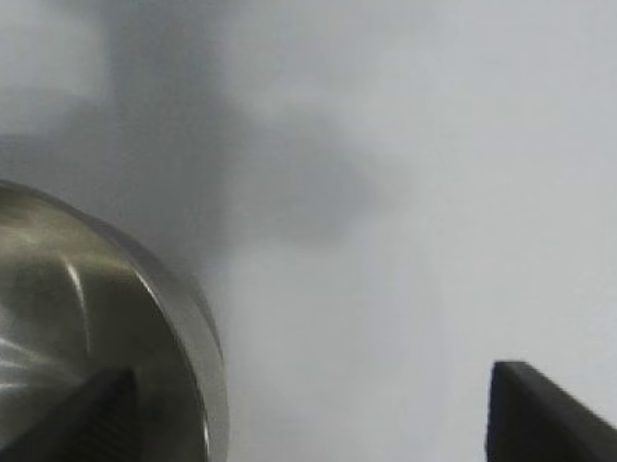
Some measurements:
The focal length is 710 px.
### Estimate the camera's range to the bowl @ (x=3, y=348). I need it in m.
The camera is separated from the bowl @ (x=3, y=348) by 0.349 m.

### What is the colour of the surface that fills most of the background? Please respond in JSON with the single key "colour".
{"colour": "light grey"}

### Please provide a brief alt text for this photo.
Round metallic container on a pale surface

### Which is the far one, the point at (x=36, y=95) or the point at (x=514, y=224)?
Comparing how far the point at (x=36, y=95) and the point at (x=514, y=224) are from the camera, the farther is the point at (x=36, y=95).

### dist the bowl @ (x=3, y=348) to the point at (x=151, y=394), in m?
As the crow flies, the bowl @ (x=3, y=348) to the point at (x=151, y=394) is 0.078 m.

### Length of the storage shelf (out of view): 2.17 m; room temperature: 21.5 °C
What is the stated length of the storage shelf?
2.17 m

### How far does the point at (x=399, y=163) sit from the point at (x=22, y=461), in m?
The point at (x=399, y=163) lies at a distance from the point at (x=22, y=461) of about 0.254 m.

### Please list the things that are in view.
A shiny metallic bowl, dark gripper fingertips, a pale surface

